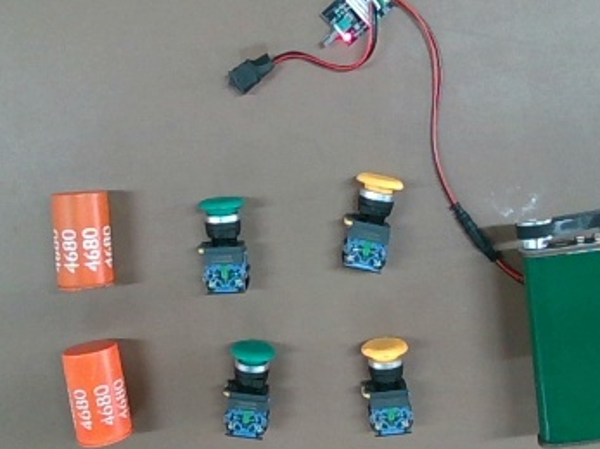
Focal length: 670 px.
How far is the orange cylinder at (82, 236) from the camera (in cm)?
53.9
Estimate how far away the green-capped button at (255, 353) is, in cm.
56.1
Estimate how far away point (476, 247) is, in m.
0.57
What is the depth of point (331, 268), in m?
0.58
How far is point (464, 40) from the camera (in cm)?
55.4
